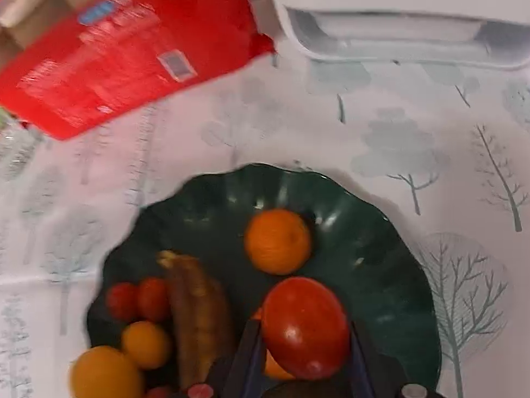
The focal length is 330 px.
### In a copy of this image mirrored top-to-bottom, is the red tomato at (306,328) to the left or right of the brown overripe banana?
(A) right (B) left
(A)

### If a divider is placed between the brown overripe banana and the red tomato at (306,328), on which side of it in the image does the brown overripe banana end up, right or left?
(A) left (B) right
(A)

### If a photographer sorted just the red tomato at (306,328) and the brown overripe banana into near and far layers, would the red tomato at (306,328) go in the foreground or the background?
(A) the foreground (B) the background
(A)

### If the red tomato at (306,328) were perfectly sharp in this shot, would any blur on the brown overripe banana come from it being in front of the focus or behind the focus?
(A) behind the focus (B) in front of the focus
(A)

